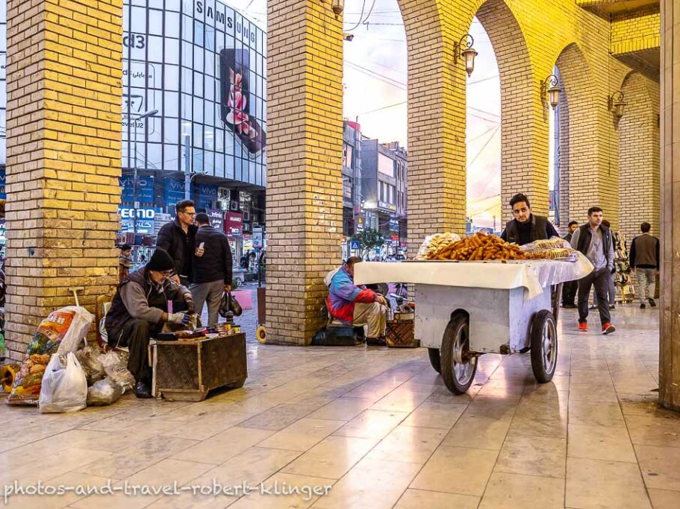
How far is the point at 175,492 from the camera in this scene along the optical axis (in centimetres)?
312

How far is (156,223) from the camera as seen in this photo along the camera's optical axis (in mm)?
34539

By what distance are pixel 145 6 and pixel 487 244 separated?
3375 cm

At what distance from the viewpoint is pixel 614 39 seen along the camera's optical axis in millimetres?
15452

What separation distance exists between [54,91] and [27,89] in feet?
1.02

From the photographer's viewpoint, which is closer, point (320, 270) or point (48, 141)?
point (48, 141)

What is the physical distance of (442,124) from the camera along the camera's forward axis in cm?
1001

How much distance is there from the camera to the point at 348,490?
10.2 ft

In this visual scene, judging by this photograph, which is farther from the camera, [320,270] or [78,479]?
[320,270]

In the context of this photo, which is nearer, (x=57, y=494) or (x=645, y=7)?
(x=57, y=494)

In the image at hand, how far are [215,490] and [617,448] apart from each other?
2.39 meters

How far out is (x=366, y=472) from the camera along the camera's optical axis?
3352mm

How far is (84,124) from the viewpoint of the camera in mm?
5604

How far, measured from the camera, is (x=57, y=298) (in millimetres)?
5371

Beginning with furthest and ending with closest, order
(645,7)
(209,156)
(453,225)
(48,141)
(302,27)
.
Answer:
(209,156), (645,7), (453,225), (302,27), (48,141)

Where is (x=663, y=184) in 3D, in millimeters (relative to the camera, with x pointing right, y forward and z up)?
(2426, 4598, 526)

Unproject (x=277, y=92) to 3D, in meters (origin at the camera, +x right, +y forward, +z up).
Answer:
(-0.84, 8.25, 2.17)

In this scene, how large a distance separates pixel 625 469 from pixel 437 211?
6959 millimetres

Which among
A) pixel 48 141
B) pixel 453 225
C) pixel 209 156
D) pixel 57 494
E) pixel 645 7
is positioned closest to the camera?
pixel 57 494

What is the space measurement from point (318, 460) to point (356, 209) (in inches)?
2039

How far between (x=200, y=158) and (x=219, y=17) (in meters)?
8.91

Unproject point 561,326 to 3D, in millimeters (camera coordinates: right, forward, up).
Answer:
(3557, 9869, -1149)

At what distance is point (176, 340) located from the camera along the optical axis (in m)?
5.08
